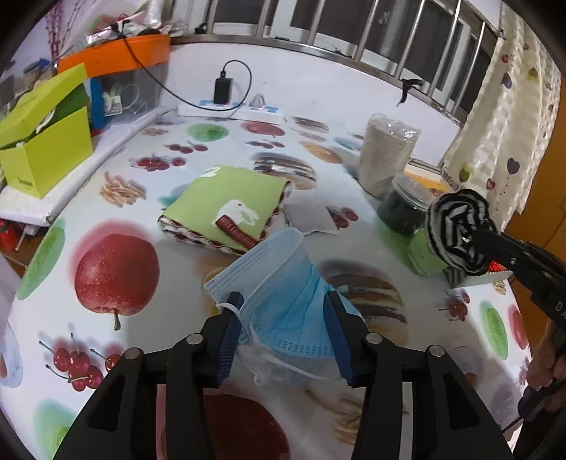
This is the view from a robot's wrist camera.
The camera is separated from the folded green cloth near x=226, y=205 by 0.203 meters.
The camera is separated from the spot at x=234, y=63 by 0.434 meters.
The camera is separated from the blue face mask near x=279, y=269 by 0.132 meters.
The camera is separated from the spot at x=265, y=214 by 0.211 meters.
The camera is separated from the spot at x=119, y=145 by 0.295 meters.
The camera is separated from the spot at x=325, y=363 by 0.140 meters.
